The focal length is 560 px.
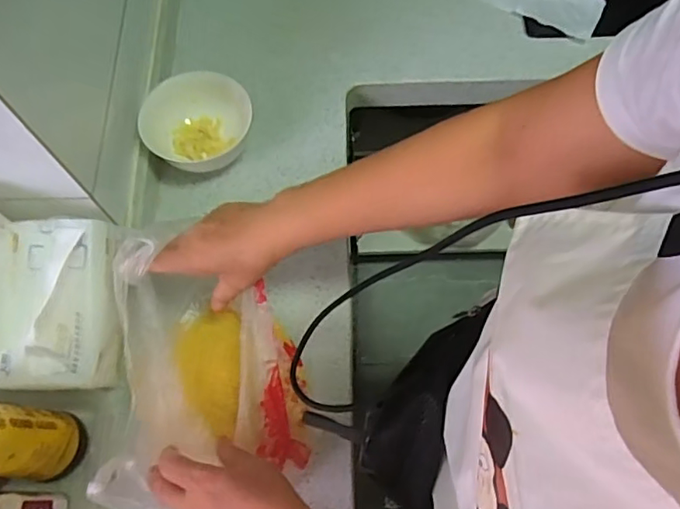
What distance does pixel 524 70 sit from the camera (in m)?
0.726

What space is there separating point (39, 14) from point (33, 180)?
452 millimetres

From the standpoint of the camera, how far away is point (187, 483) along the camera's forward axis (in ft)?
1.402

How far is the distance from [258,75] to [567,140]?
50.0cm

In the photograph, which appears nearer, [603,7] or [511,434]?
[511,434]

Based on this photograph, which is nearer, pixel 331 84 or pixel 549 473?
pixel 549 473

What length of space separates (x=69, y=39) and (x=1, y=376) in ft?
1.946

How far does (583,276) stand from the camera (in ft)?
0.793

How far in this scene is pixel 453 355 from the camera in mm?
448

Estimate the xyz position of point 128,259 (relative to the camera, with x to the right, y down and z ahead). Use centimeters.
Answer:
(-18.3, 0.5, 49.4)

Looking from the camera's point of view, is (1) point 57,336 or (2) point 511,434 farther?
(1) point 57,336

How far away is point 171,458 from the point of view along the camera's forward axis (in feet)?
1.473

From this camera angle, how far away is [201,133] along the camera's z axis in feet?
2.202

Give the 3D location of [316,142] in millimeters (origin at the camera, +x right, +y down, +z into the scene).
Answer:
(-28, -140, 704)

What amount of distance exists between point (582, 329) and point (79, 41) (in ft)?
3.033

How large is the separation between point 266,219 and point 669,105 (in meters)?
0.306

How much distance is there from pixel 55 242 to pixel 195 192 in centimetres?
18.4

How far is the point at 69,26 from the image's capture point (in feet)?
2.878

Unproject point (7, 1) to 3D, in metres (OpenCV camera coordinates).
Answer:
(-0.475, -0.362, 0.825)

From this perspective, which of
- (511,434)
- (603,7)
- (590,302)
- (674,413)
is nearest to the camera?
(674,413)

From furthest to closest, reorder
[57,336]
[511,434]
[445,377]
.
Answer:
[57,336] > [445,377] > [511,434]

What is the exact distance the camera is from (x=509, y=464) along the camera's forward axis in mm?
254

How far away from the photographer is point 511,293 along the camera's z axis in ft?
0.875
